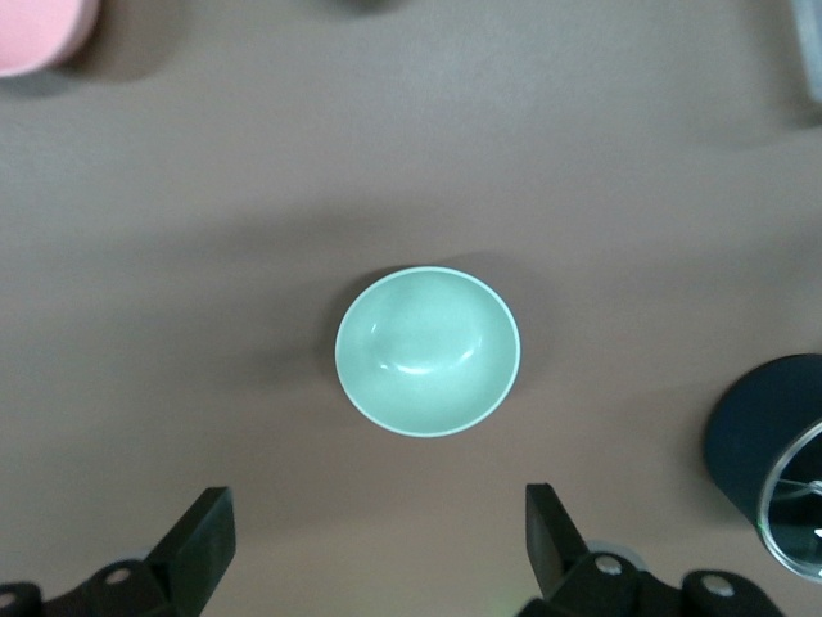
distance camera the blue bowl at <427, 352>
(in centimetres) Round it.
41 centimetres

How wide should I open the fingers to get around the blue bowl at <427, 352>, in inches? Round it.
5 inches

